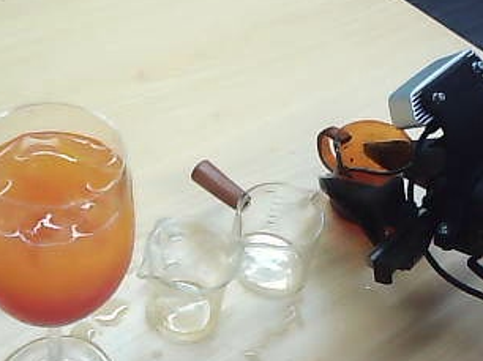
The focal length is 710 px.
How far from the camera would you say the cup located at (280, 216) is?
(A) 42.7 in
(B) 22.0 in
B
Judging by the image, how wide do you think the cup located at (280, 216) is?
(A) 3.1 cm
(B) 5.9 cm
B
